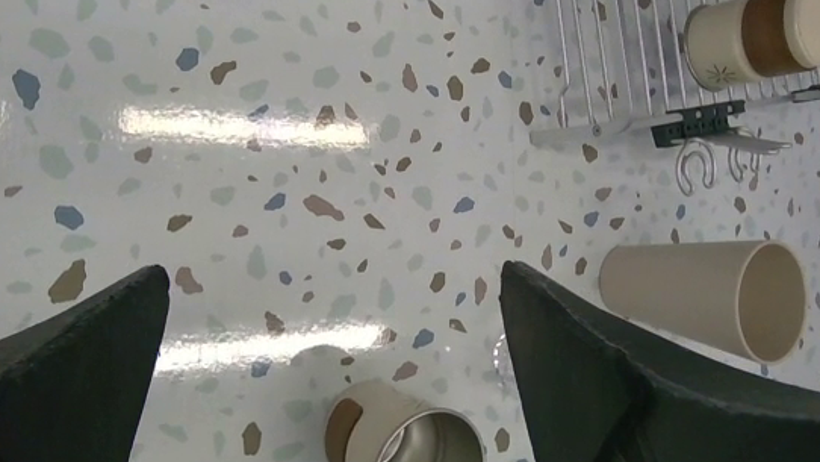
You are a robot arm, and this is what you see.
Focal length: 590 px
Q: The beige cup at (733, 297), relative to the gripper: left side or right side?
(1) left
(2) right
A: 2
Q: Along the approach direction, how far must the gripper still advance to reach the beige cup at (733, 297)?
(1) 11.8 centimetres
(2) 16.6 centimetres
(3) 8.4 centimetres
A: 1
